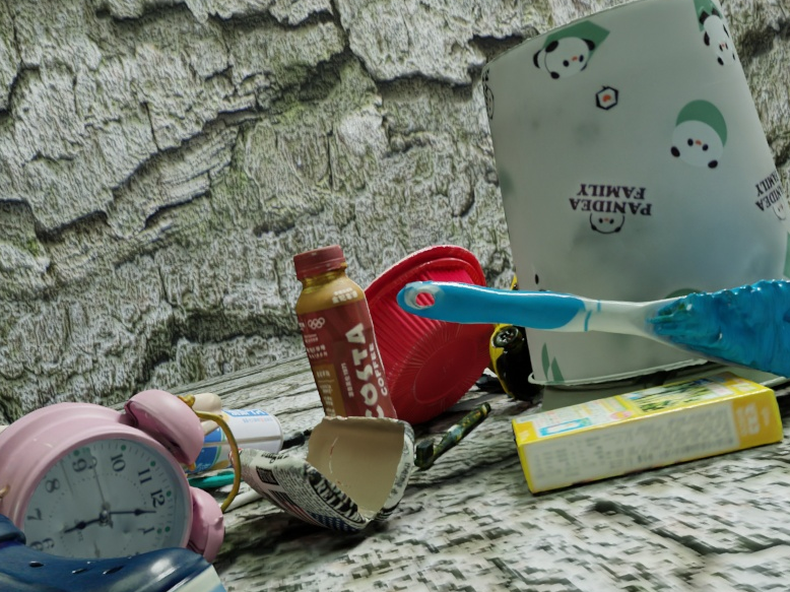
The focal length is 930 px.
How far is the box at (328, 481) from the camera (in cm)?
58.2
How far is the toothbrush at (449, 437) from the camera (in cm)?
74.6
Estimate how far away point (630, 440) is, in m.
0.53
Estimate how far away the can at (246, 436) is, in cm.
83.1
